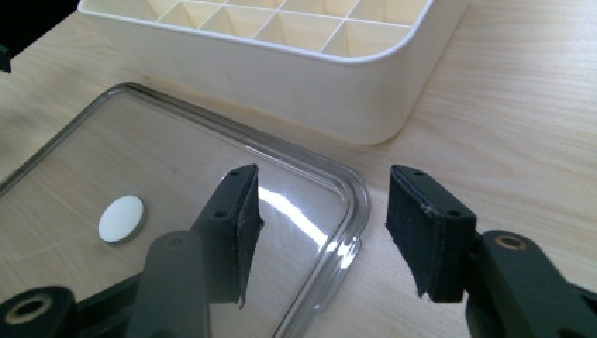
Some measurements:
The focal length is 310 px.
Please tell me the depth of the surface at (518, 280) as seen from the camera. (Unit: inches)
2.2 inches.

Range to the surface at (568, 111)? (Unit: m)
0.181 metres.

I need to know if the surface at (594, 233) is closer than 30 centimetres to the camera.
Yes.

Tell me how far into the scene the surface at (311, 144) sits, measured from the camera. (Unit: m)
0.215 metres.

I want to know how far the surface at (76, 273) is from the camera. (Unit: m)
0.206 metres.

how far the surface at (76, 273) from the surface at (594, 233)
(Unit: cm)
30.0 centimetres.

